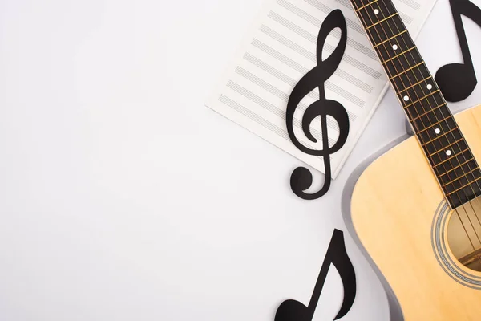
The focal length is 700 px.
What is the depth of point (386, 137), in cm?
104.7
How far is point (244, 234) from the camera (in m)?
1.058
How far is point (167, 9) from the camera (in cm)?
103.7
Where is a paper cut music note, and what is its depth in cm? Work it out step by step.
Position in the image: (318, 109)
Edge pixels: (305, 199), (333, 11)
Span in pixels = sqrt((333 - 305)^2 + (199 - 11)^2) = 190 px
True span: about 28.0 cm
Distance = focal length * true span / span in pixels = 700 * 28.0 / 190 = 103.2 cm
